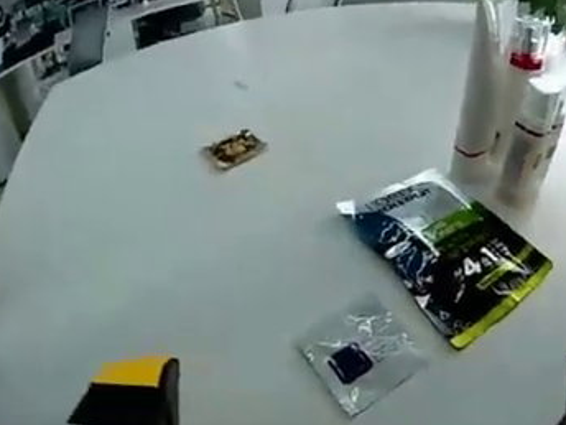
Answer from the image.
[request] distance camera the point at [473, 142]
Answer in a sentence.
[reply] From the viewpoint of this photo, the point at [473, 142] is 0.280 m away.
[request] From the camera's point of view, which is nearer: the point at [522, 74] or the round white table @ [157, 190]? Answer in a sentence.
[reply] Between the point at [522, 74] and the round white table @ [157, 190], the one that comes first in depth is the point at [522, 74].
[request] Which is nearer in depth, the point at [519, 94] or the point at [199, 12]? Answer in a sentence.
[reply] The nearer to the camera, of the point at [519, 94] and the point at [199, 12], is the point at [519, 94].
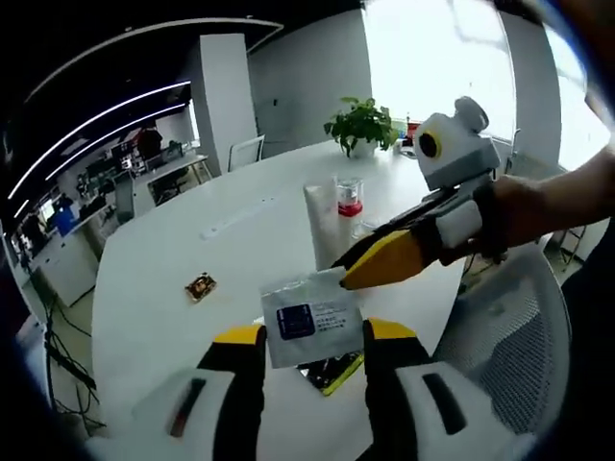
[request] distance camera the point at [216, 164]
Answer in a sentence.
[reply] From the viewpoint of this photo, the point at [216, 164] is 2.587 m away.
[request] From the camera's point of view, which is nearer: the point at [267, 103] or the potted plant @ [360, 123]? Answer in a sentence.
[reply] Between the point at [267, 103] and the potted plant @ [360, 123], the one that comes first in depth is the potted plant @ [360, 123].
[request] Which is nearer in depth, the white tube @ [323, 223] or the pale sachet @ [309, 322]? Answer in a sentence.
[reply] The nearer to the camera, of the white tube @ [323, 223] and the pale sachet @ [309, 322], is the pale sachet.
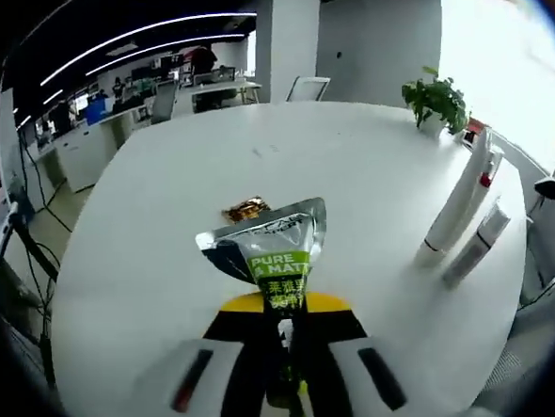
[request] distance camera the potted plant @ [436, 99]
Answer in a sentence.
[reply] From the viewpoint of this photo, the potted plant @ [436, 99] is 0.561 m away.
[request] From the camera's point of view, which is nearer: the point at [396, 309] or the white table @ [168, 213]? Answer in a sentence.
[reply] Between the point at [396, 309] and the white table @ [168, 213], the one that comes first in depth is the point at [396, 309].
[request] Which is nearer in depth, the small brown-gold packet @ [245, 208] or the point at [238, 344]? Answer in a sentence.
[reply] The nearer to the camera, of the small brown-gold packet @ [245, 208] and the point at [238, 344], is the point at [238, 344].
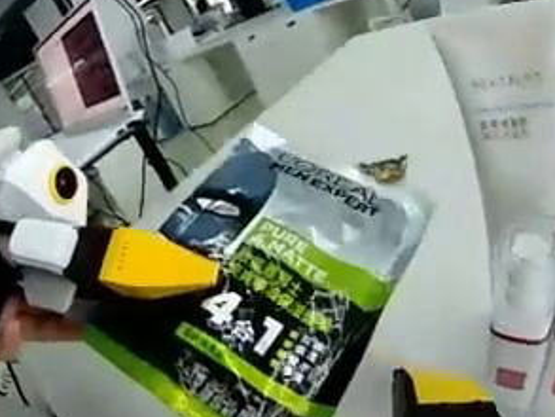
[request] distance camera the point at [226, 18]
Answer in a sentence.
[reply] From the viewpoint of this photo, the point at [226, 18] is 4.445 m away.
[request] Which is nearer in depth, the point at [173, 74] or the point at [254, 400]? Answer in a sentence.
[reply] The nearer to the camera, of the point at [173, 74] and the point at [254, 400], is the point at [254, 400].
